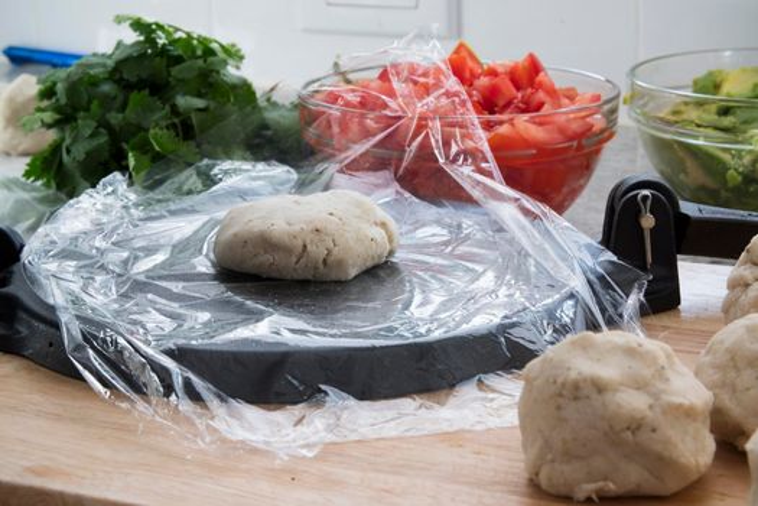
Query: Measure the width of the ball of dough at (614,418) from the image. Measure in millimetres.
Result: That'd be about 55 millimetres.
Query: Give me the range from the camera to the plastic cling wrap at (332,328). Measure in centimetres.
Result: About 76.2 centimetres from the camera.
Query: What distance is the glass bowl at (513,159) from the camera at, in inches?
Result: Maybe 35.8 inches.
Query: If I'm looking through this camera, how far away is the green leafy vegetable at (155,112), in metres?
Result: Approximately 1.009 metres.
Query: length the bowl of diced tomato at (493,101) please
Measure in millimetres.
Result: That's around 143 millimetres.
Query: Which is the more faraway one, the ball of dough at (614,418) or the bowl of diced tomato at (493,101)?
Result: The bowl of diced tomato lies farther out.
